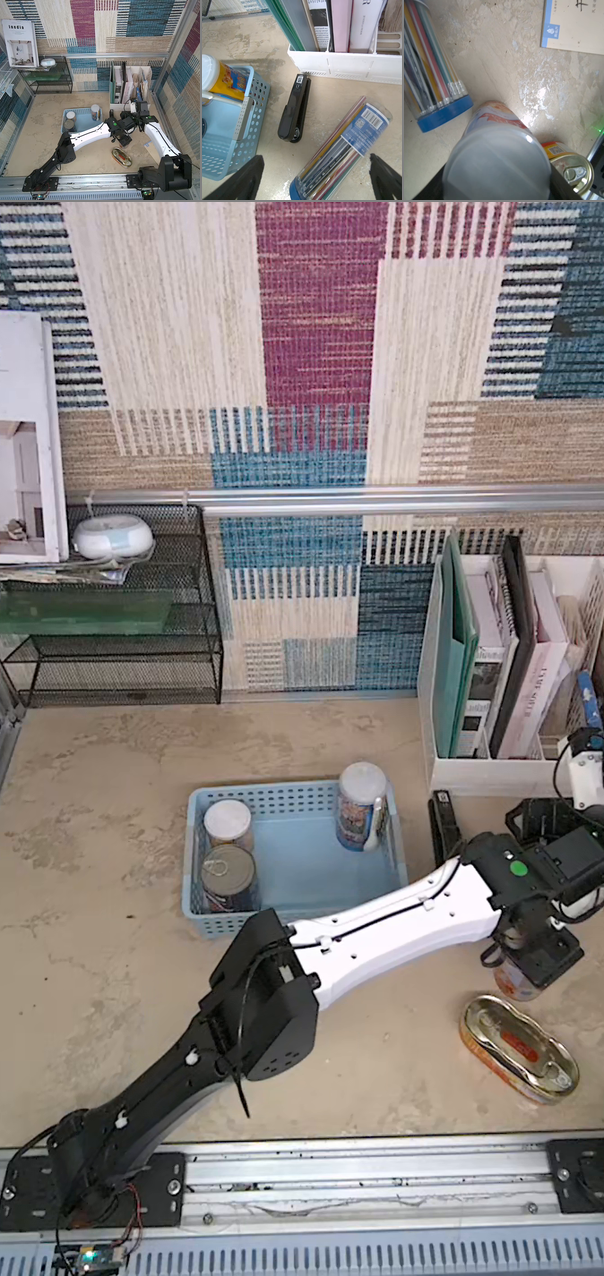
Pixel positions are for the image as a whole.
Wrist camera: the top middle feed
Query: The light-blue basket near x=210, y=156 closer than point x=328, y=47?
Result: No
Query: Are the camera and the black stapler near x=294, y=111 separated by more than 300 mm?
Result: No
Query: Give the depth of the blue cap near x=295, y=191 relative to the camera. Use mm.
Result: 188 mm
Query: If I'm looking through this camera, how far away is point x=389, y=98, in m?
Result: 0.224 m
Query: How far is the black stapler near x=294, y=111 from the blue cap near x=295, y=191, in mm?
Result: 128 mm
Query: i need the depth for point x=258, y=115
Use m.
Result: 0.297 m
